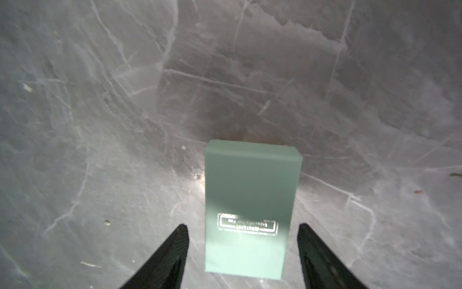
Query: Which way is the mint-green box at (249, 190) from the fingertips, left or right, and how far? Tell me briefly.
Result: For the mint-green box at (249, 190): 0.006 m to the right.
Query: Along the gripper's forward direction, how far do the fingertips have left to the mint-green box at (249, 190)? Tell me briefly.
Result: Roughly 0.005 m ahead of the tips.
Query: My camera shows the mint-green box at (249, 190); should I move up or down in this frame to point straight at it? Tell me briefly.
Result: Up from the camera's view.
